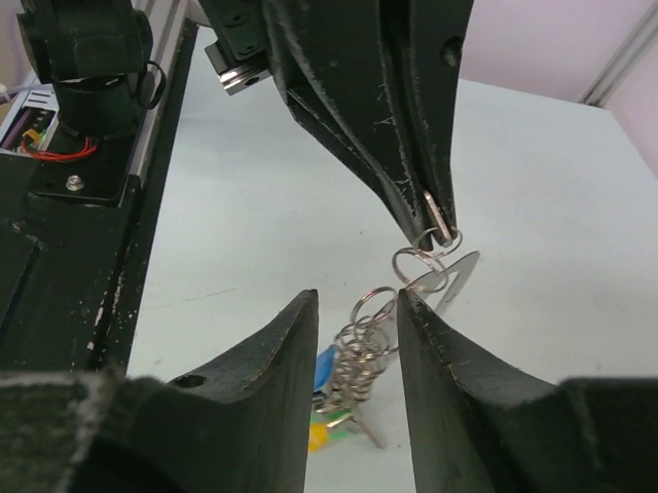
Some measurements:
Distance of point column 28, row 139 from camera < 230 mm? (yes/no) No.
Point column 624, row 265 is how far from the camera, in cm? Roughly 52.0 cm.
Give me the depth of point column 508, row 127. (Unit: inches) Roughly 25.3 in.
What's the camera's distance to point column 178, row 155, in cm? Roughly 46.8 cm.
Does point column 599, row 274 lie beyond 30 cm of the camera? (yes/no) Yes.
